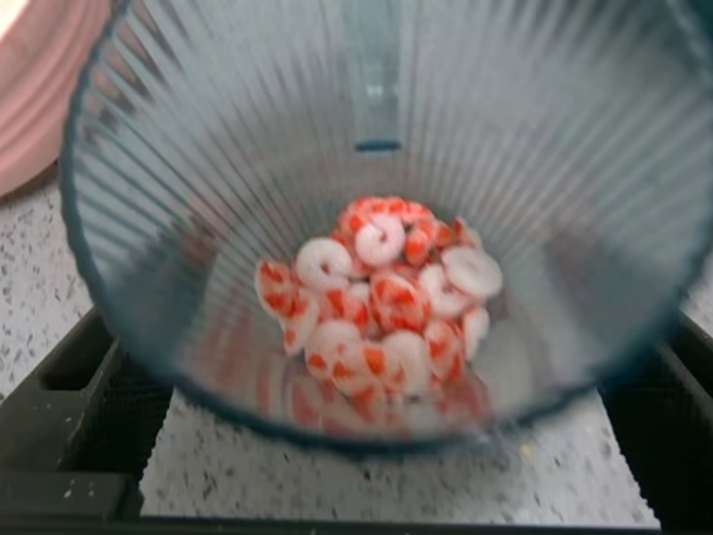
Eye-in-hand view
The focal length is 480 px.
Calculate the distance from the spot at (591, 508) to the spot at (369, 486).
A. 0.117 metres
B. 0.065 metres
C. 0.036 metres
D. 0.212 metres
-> B
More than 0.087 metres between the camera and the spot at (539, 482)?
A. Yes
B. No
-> A
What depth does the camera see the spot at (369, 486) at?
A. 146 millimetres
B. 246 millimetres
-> A
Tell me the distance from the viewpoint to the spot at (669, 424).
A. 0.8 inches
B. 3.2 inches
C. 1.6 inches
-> B
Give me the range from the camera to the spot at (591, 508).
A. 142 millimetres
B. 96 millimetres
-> A
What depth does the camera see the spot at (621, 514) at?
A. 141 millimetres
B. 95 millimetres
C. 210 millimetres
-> A
